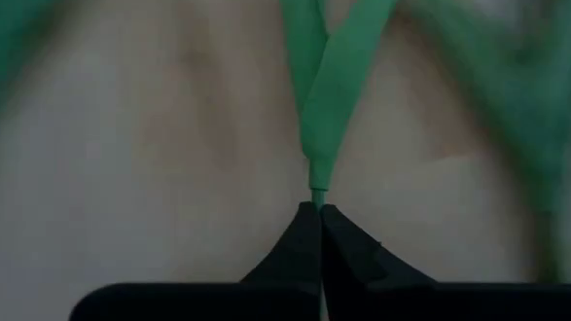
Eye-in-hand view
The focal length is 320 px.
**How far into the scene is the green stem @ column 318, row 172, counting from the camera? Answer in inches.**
Around 5 inches.

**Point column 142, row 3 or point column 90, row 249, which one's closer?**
Point column 90, row 249.

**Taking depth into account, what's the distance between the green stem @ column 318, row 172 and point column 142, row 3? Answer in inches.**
Around 4 inches.

